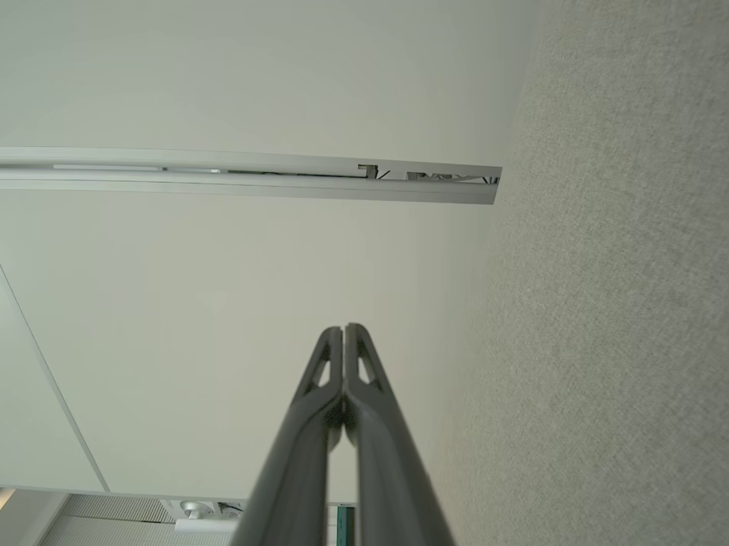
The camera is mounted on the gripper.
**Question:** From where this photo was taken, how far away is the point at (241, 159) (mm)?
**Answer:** 671

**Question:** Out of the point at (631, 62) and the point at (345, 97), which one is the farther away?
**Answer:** point at (345, 97)

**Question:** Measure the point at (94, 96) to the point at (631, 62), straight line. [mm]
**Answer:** 755

